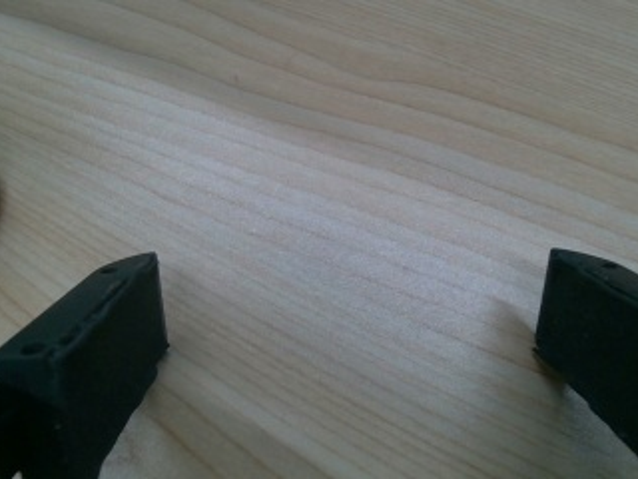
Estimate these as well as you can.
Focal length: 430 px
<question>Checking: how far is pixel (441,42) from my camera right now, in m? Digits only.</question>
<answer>0.149</answer>
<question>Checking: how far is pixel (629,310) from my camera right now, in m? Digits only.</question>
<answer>0.065</answer>
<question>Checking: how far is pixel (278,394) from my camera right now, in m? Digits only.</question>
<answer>0.094</answer>
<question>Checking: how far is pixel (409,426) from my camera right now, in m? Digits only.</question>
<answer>0.092</answer>
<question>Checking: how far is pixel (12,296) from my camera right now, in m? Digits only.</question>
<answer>0.104</answer>
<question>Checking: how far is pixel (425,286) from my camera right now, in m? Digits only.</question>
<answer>0.107</answer>
